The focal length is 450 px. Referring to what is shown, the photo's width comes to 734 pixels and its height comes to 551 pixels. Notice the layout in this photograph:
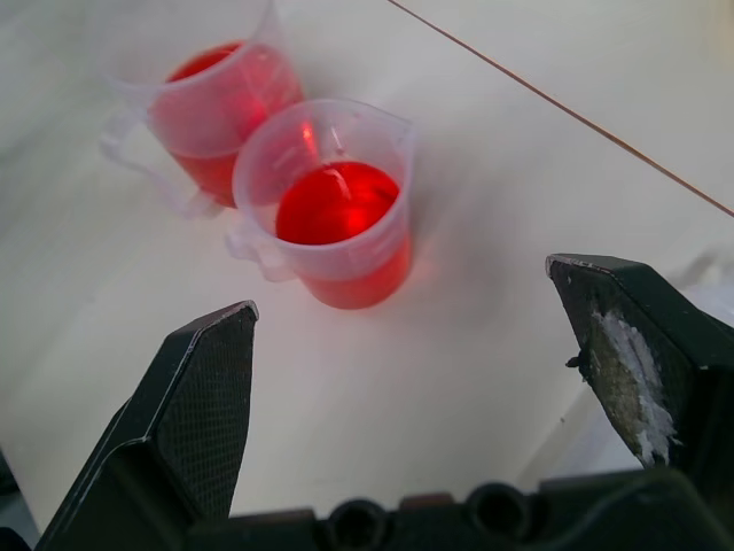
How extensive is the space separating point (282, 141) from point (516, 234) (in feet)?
0.454

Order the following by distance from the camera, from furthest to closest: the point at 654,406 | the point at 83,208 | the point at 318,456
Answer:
the point at 83,208 > the point at 318,456 > the point at 654,406

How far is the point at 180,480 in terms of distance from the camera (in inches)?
2.48

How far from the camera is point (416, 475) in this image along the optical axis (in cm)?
21.2

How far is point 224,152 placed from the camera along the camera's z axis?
24.9 centimetres

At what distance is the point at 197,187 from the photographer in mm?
277

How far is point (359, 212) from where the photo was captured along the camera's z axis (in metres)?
0.227

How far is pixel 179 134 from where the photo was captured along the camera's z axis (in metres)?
0.238

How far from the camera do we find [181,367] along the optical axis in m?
0.069

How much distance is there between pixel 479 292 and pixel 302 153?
0.391 feet

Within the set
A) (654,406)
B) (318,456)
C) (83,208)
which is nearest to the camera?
(654,406)

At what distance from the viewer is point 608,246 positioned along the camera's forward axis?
248 mm

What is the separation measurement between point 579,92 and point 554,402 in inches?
7.92

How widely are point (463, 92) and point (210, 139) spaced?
16.7cm

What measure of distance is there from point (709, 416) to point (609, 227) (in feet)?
0.726

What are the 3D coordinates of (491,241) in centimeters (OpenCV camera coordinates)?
(7.4, -1.9, 25.7)

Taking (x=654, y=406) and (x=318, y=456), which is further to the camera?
(x=318, y=456)

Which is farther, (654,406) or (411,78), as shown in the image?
(411,78)

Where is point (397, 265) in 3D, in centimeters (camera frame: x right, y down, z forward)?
(1.8, -0.5, 23.0)

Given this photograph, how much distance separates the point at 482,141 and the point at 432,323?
12.2 centimetres

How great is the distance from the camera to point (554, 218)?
25.8cm

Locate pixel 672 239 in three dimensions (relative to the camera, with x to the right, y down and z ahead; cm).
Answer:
(17.2, -2.0, 24.7)
